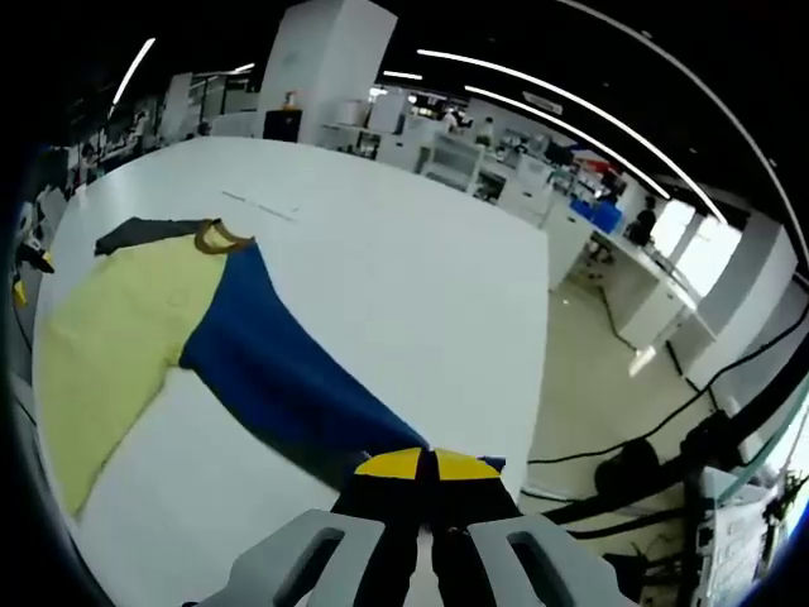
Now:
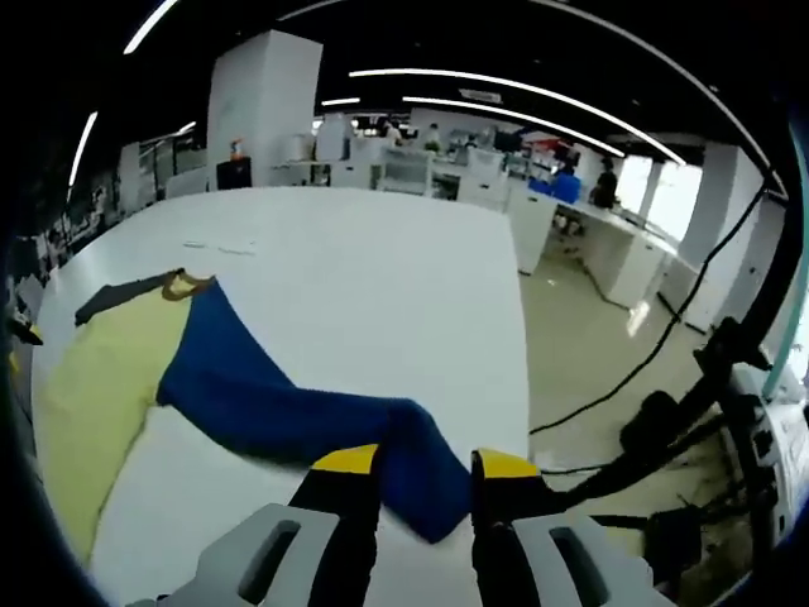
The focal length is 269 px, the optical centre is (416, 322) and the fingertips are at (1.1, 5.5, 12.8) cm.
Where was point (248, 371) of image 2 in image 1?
[280, 350]
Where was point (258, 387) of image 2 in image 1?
[287, 370]
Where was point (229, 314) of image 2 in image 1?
[265, 283]
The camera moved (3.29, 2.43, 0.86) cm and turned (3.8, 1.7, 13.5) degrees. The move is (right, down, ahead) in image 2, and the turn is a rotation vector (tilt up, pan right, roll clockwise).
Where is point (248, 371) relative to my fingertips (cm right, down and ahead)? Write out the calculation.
Match in image 1: (280, 350)
Lens distortion: too large to triangulate
Depth ≈ 20.2 cm
Right of the camera ≈ -14.9 cm
Down from the camera ≈ 4.3 cm
Offset = (right, down, depth) − fingertips = (-14.9, 4.3, 20.2) − (1.1, 5.5, 12.8) = (-16.0, -1.2, 7.4) cm
Between the fingers? no
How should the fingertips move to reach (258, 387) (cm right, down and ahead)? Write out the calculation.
Match in image 1: (287, 370)
Lens distortion: too large to triangulate
Depth ≈ 17.5 cm
Right of the camera ≈ -12.1 cm
Down from the camera ≈ 5.0 cm
Offset = (right, down, depth) − fingertips = (-12.1, 5.0, 17.5) − (1.1, 5.5, 12.8) = (-13.2, -0.5, 4.7) cm
Between the fingers? no
